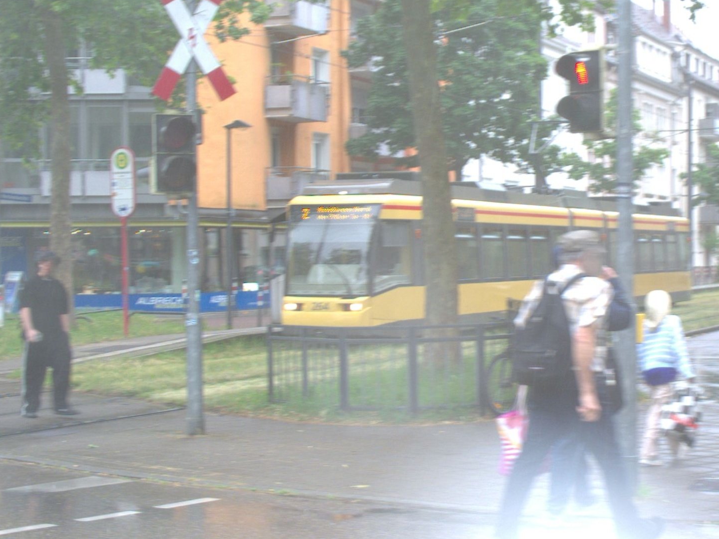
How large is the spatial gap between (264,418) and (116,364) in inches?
383

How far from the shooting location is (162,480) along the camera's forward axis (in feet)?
43.0

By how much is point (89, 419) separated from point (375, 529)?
8994mm

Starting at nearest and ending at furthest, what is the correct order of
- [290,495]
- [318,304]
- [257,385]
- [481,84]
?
[290,495]
[257,385]
[318,304]
[481,84]

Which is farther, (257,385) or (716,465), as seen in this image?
(257,385)

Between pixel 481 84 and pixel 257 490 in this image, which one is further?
pixel 481 84

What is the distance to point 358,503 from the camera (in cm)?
1172

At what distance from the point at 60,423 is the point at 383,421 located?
3.79 metres

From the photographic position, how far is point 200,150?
46.5m

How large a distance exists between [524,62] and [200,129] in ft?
32.8

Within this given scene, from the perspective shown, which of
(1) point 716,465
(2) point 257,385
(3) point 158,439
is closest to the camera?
(1) point 716,465

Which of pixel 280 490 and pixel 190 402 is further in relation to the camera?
pixel 190 402

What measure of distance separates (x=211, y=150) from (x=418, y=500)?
3715 cm

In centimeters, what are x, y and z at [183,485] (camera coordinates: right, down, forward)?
(-132, 161, 1287)

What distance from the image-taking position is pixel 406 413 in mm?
17478

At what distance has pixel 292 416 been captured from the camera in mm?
18334

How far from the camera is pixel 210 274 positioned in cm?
4761

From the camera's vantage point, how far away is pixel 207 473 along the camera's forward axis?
13387 mm

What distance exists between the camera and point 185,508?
1147 cm

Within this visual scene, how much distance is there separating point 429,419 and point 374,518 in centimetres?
651

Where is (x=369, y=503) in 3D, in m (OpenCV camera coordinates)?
(0.06, 1.57, 11.52)

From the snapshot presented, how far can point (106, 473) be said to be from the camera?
45.2 ft

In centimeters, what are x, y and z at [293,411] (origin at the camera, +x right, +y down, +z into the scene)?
(-71, 152, 1844)
